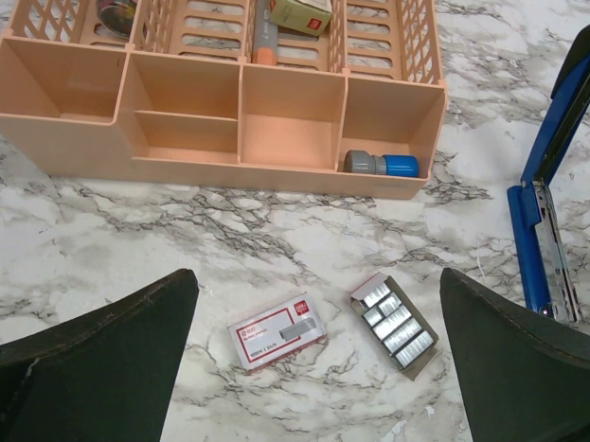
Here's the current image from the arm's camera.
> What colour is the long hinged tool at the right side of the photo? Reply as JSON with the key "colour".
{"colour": "blue"}
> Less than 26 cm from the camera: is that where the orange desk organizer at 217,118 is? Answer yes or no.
No.
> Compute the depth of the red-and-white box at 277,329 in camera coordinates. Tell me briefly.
Roughly 31.8 cm.
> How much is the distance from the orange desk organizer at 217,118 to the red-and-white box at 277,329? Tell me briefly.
Straight line: 17.1 cm.
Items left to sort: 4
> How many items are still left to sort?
4 items
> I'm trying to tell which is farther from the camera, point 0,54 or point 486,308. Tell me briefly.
Point 0,54 lies farther out.
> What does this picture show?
A robot gripper's two dark fingers reach over a marbled surface holding a compartmented organizer, a blue stapler-like tool, a small red-and-white box and an open pack of metallic strips.
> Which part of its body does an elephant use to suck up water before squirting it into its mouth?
An elephant uses its trunk.
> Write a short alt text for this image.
Small stationery-like items and a divided organizer on a marbled tabletop, seen between two dark gripper fingers.
